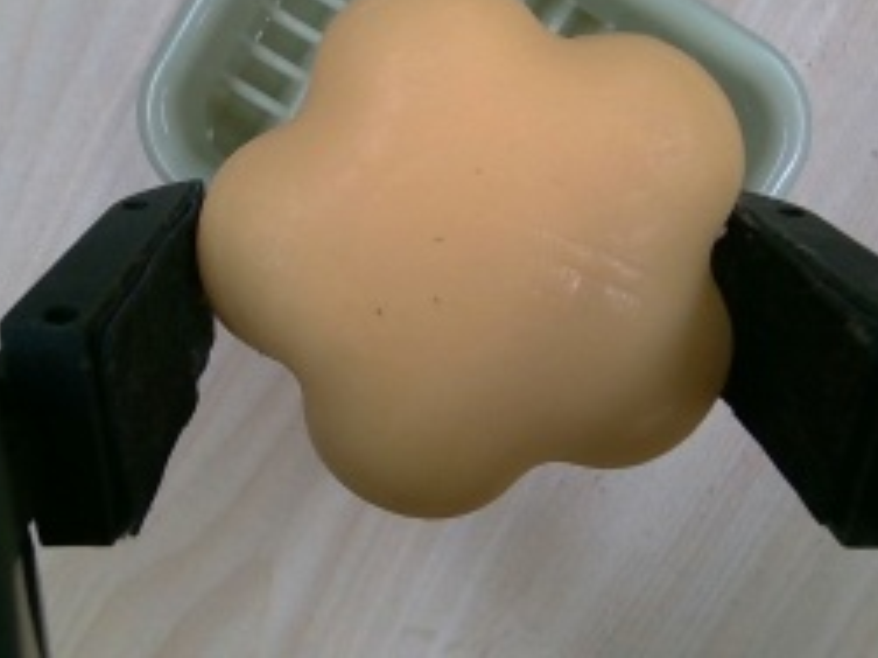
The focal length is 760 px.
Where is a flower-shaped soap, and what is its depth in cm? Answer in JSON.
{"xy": [459, 229], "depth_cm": 7.4}
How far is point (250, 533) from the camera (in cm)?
18.5
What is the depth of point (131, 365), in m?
0.07
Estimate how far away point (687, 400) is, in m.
0.08
